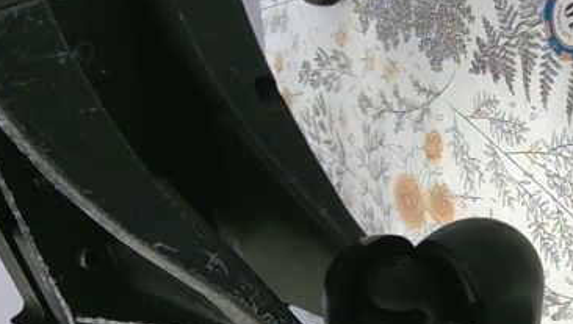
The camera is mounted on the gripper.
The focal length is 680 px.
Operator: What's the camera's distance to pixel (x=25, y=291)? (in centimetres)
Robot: 19.0 centimetres
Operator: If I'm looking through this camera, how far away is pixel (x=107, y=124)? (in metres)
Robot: 0.157 metres
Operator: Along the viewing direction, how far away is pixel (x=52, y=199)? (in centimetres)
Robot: 16.6 centimetres
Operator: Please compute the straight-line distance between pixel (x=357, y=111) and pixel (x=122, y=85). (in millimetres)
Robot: 364 millimetres
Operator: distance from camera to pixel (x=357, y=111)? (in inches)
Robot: 20.9 inches
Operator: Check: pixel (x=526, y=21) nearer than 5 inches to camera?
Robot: no
